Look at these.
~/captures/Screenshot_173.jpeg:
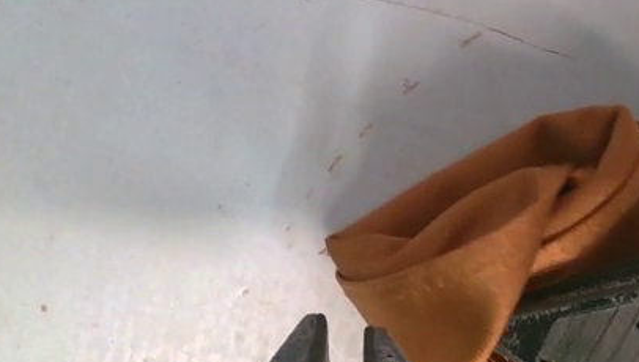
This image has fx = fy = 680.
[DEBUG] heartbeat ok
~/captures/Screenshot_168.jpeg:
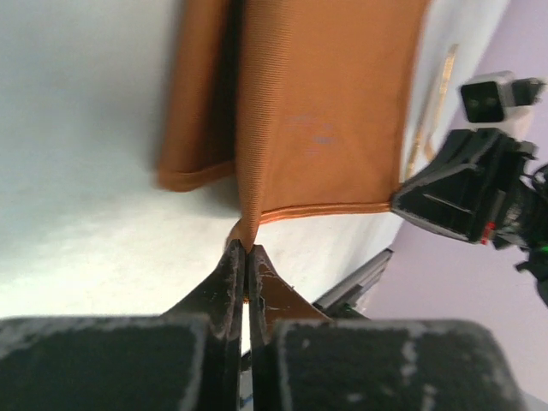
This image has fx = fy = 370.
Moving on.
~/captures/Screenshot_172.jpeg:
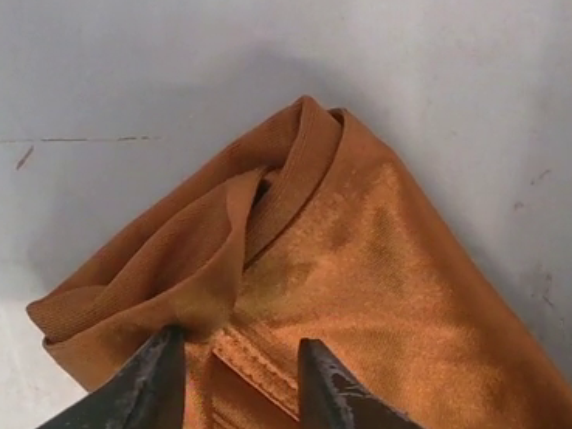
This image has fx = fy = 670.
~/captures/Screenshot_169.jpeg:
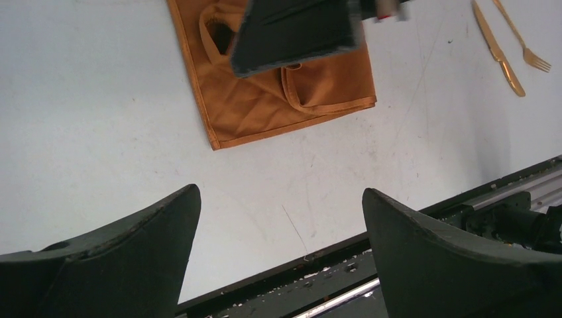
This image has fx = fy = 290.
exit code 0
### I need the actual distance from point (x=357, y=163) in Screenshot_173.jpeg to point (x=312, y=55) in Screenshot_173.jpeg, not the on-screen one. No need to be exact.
0.03 m

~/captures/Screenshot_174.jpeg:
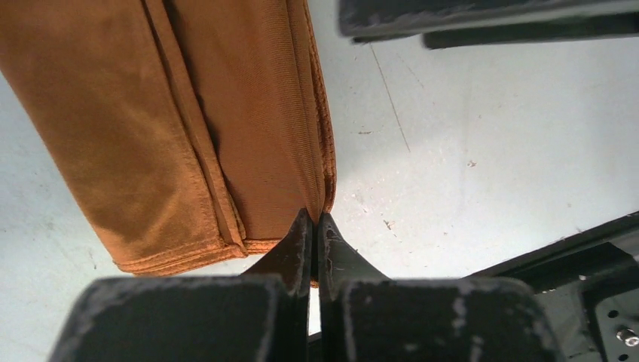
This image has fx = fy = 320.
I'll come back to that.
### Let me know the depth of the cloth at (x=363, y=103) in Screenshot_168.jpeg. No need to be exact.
0.26 m

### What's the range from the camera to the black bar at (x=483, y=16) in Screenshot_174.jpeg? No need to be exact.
0.07 m

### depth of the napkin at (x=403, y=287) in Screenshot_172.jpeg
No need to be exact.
0.16 m

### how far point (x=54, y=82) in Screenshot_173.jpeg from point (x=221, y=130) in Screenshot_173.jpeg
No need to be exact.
0.04 m

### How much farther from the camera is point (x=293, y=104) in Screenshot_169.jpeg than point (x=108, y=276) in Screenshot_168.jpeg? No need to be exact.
0.18 m

